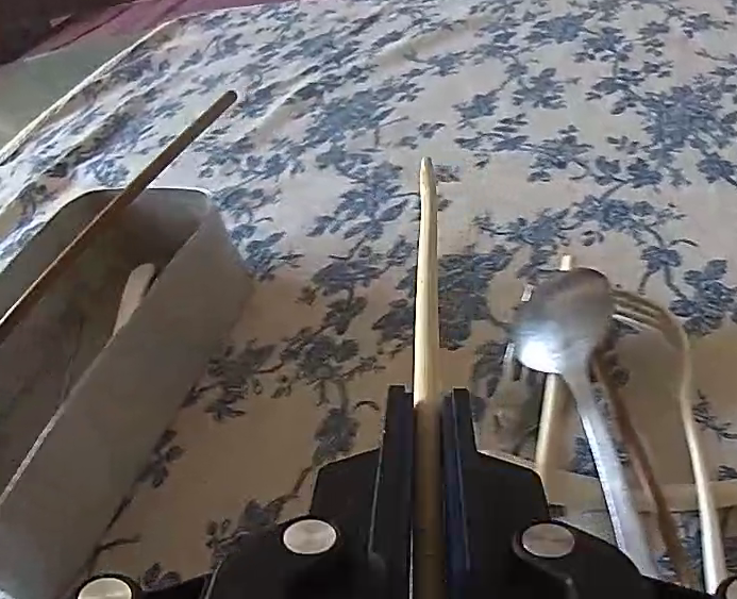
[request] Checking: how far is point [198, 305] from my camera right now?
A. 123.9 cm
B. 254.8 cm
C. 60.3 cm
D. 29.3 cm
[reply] D
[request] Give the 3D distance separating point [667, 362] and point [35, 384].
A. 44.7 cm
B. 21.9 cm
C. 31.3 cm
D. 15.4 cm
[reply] C
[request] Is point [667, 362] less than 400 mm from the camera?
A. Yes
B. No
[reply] A
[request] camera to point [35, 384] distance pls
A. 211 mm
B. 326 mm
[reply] B
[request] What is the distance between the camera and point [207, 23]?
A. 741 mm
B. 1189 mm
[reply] A
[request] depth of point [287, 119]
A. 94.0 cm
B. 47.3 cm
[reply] B
